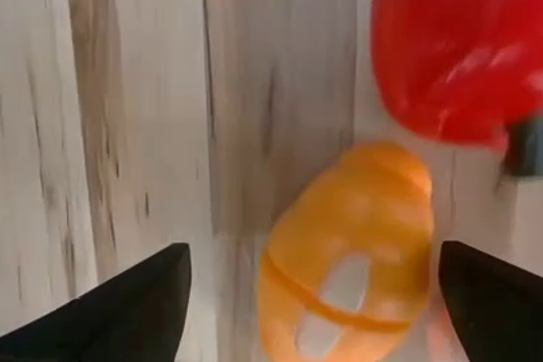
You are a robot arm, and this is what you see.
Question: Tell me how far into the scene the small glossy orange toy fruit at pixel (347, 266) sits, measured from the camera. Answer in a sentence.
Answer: The camera is 9.7 centimetres from the small glossy orange toy fruit at pixel (347, 266).

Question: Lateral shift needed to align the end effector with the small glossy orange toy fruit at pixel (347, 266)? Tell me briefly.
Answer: Estimate: 0.5 centimetres right.

